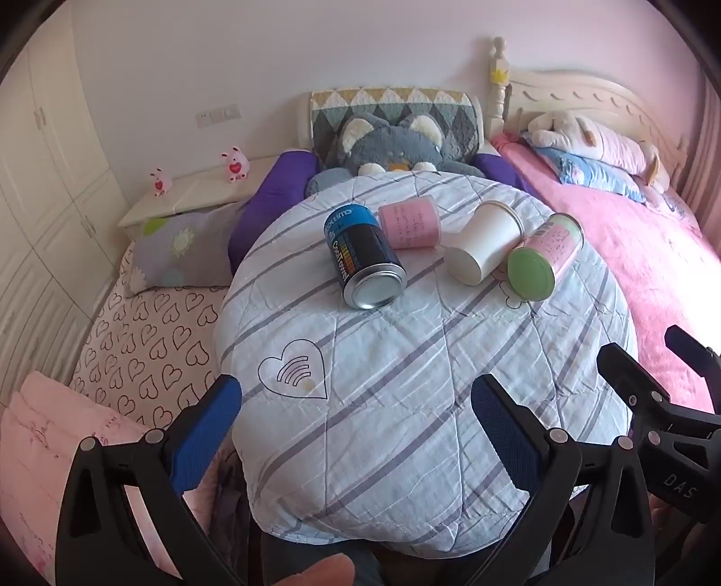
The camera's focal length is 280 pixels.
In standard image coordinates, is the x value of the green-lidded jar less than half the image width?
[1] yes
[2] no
[2]

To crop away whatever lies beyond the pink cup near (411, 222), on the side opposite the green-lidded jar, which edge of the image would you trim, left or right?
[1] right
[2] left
[2]

